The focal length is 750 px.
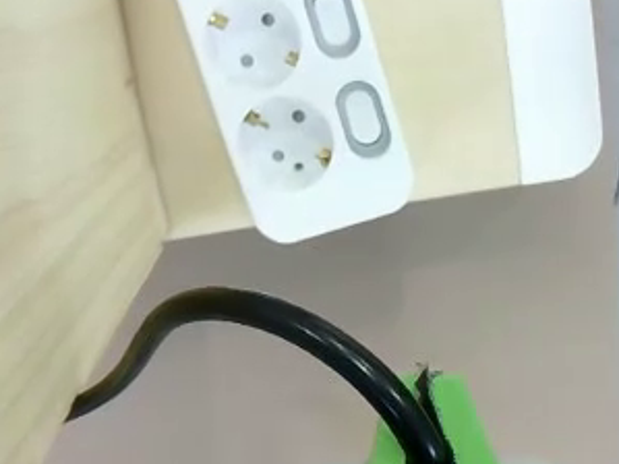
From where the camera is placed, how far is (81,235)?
0.815 feet

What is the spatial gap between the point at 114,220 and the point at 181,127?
0.07m

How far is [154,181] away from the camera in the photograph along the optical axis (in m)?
0.34

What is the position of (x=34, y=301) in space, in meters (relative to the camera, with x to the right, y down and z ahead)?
(-0.079, 0.020, 0.205)

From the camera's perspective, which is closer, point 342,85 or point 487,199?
point 342,85

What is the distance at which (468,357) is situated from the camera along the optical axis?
16.92 inches

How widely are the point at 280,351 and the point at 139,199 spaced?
0.15 metres

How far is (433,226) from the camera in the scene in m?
0.40

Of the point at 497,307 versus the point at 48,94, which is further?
the point at 497,307

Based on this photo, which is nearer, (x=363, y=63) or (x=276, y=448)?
(x=363, y=63)

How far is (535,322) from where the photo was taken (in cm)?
42.0

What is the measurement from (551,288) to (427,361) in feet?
0.28

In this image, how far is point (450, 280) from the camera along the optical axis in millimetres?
413

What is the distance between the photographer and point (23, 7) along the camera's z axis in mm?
220

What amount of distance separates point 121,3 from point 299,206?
122 millimetres

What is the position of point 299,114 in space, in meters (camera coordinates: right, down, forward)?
(-0.004, -0.046, 0.293)

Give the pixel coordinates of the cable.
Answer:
(290, 317)

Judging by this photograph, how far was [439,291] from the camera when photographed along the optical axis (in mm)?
416

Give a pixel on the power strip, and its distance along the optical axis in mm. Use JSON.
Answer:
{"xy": [276, 15], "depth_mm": 280}
